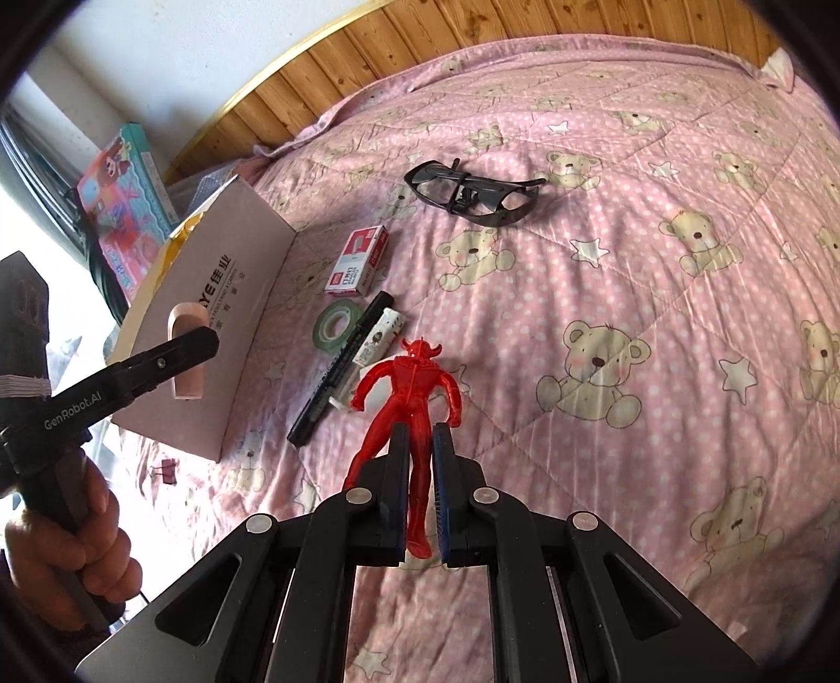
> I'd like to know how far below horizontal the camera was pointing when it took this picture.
51 degrees
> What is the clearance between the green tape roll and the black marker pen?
1.1 centimeters
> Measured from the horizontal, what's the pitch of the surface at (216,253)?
88 degrees
